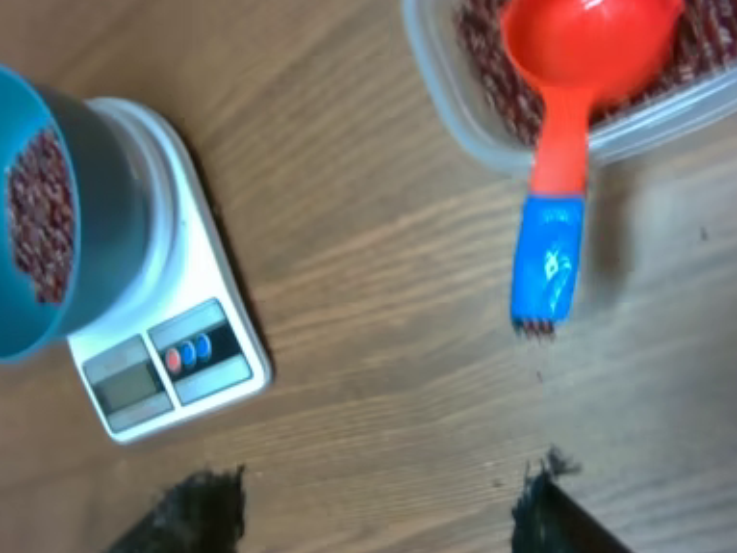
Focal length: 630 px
With columns numbered from the right edge, is the column shift that would bring the scale at (168, 355) to the centre negative or positive?
negative
To set a cup down right next to the scale at (168, 355), which side of the image should it go on, left or right?
left
